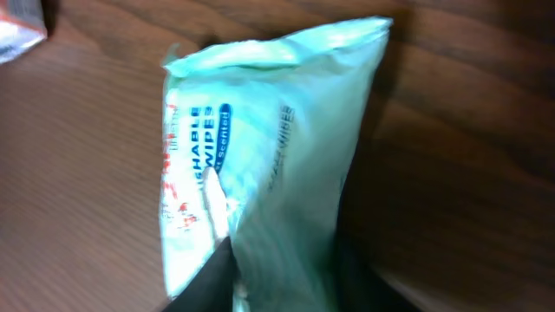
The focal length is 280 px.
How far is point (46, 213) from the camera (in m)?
0.165
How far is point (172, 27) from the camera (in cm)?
12.4
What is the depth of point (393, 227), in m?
0.096
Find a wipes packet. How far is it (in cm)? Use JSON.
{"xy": [264, 98], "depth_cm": 8.2}
